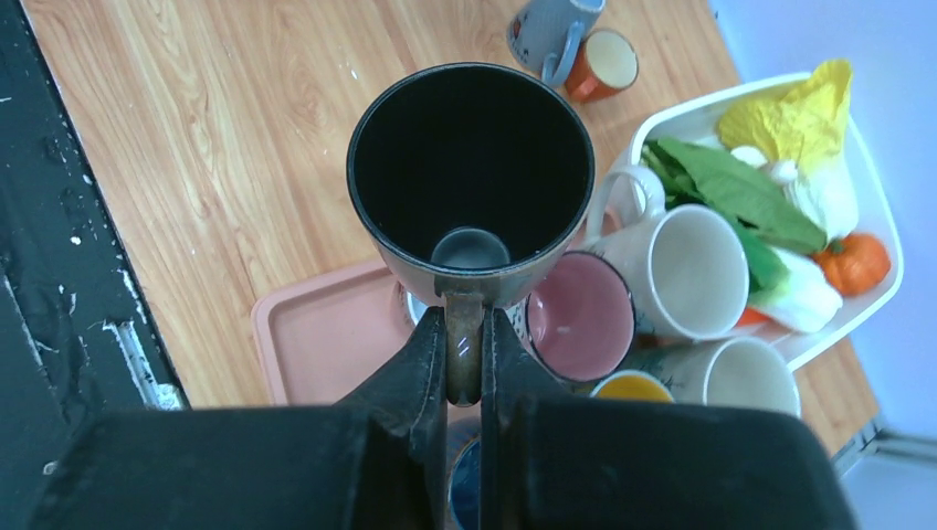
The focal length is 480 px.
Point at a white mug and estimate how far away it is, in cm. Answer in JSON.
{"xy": [674, 253], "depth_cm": 38.2}
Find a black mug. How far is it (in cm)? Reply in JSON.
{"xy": [473, 160], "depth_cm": 16.5}
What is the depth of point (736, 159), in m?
0.471
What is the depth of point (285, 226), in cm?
37.8
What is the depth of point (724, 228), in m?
0.340
